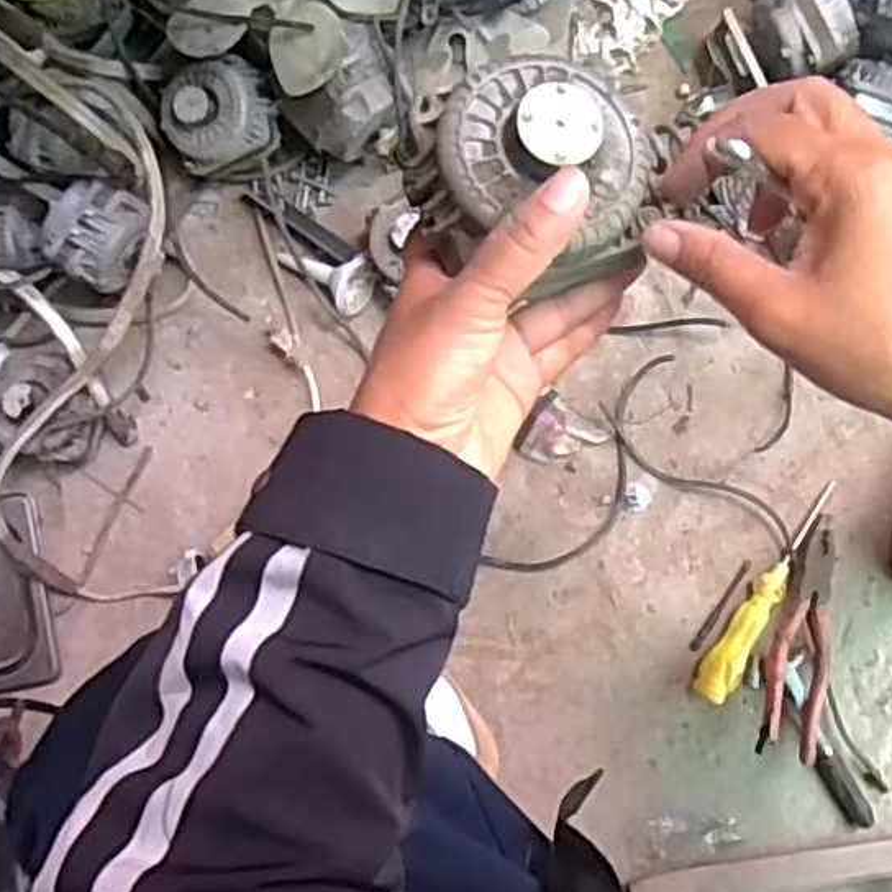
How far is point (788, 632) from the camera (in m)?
0.761
